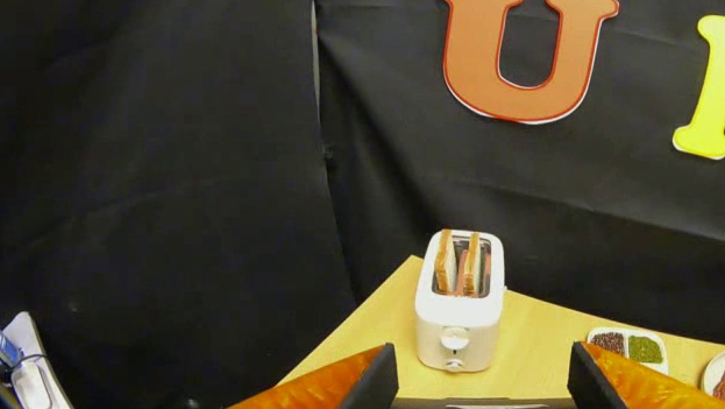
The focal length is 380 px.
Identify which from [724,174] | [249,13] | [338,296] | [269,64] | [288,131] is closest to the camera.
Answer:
[724,174]

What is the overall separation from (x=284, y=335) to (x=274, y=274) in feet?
0.731

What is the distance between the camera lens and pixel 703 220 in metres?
0.443

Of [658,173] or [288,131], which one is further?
[288,131]

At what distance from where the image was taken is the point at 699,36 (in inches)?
13.35

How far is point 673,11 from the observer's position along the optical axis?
1.141 feet

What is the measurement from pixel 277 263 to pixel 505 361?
57.1 centimetres

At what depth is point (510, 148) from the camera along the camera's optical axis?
0.615 metres

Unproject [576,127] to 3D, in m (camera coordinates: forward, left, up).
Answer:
(0.530, -0.348, 0.149)

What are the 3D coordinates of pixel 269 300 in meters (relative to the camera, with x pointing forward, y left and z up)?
(0.893, 0.248, -0.262)

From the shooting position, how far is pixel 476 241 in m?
0.515

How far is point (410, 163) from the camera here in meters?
0.739

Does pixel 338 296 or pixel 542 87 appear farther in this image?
pixel 338 296

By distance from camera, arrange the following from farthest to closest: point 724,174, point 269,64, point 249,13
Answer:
point 269,64 > point 249,13 > point 724,174

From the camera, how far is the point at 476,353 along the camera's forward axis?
0.439 m

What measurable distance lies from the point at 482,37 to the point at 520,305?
1.782ft

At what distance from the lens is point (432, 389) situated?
18.61 inches

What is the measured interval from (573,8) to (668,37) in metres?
0.168

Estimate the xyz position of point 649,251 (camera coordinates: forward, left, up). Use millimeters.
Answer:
(524, -514, -105)

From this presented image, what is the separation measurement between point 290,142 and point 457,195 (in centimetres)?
37.3

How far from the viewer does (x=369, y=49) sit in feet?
2.215

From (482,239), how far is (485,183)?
0.170 m

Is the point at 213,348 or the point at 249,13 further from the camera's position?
the point at 213,348
